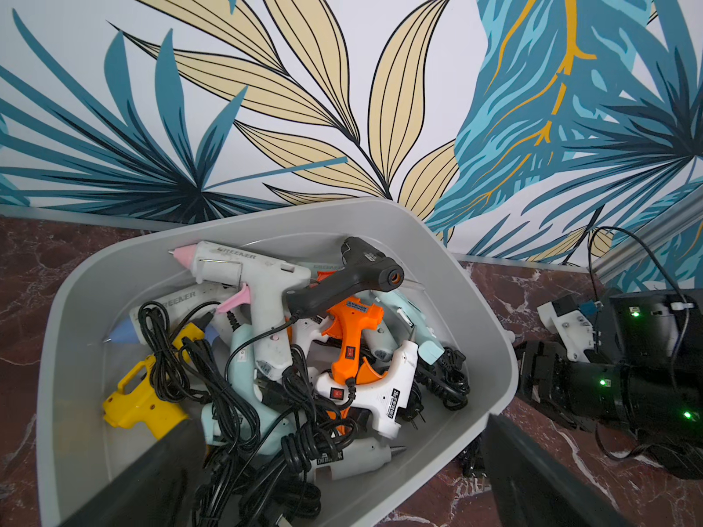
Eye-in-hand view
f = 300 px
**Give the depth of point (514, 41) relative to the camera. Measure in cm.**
34.8 centimeters

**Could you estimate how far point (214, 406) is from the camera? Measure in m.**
0.286 meters

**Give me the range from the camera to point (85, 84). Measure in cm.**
31.4 centimeters

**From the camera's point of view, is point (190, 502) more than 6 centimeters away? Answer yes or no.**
Yes

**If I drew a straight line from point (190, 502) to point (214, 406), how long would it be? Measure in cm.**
22.8 centimeters

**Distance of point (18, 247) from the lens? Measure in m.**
0.361 meters

